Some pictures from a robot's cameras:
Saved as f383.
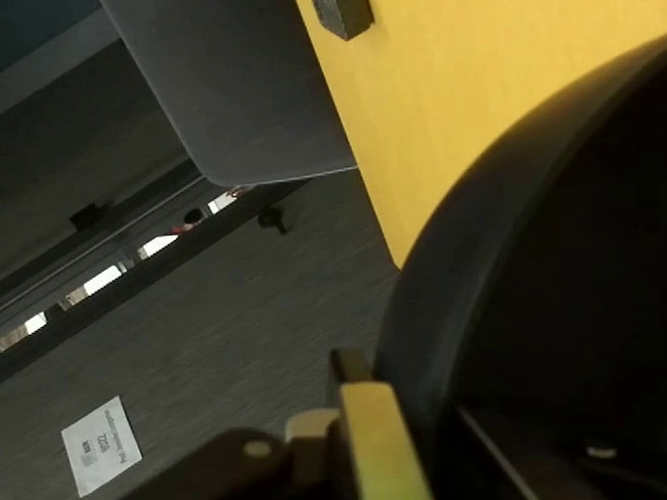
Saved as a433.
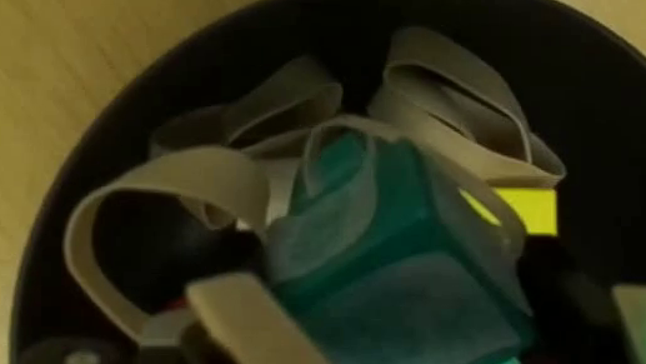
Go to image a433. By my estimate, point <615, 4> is 0.27 metres from the camera.
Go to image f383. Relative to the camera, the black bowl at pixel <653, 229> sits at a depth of 0.20 metres.
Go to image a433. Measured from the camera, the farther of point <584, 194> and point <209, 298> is point <584, 194>.
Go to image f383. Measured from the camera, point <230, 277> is 2.58 metres away.
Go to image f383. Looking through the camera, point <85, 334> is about 2.59 metres away.
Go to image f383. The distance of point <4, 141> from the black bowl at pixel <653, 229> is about 3.85 metres.
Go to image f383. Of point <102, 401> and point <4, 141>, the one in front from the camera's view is point <102, 401>.
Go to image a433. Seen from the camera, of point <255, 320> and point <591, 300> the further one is point <591, 300>.
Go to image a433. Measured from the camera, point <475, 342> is 0.14 metres away.
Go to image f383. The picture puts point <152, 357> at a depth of 2.43 metres.
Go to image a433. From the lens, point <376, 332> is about 0.14 metres away.
